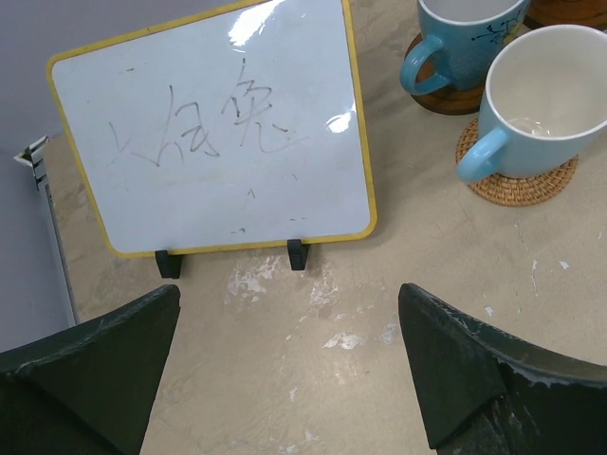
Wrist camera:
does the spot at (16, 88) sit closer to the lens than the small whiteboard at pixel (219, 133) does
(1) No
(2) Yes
(1) No
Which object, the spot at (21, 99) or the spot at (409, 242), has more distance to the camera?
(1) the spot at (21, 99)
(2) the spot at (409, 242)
(1) the spot at (21, 99)
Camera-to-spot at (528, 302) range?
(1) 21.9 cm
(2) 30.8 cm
(2) 30.8 cm
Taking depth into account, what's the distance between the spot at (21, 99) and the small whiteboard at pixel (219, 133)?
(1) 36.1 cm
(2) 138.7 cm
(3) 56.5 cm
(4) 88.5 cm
(1) 36.1 cm
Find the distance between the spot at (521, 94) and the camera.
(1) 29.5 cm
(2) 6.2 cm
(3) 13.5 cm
(1) 29.5 cm
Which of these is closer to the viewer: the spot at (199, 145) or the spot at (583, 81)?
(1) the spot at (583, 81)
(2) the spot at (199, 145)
(1) the spot at (583, 81)
